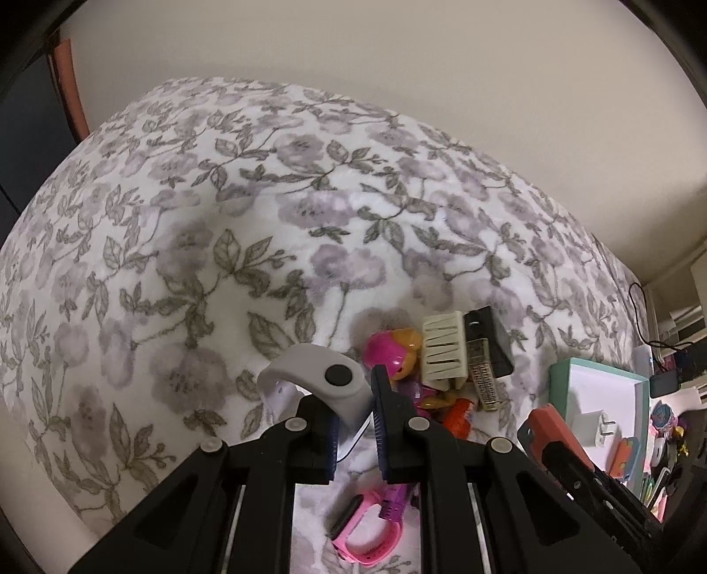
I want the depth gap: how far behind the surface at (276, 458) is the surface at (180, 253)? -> 148 millimetres
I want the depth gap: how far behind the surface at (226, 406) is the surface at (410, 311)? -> 56 millimetres
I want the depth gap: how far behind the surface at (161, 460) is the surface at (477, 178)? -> 186 millimetres
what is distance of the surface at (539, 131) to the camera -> 302 millimetres
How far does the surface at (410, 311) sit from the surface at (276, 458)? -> 185 millimetres
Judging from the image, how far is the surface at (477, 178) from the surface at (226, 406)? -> 405 millimetres
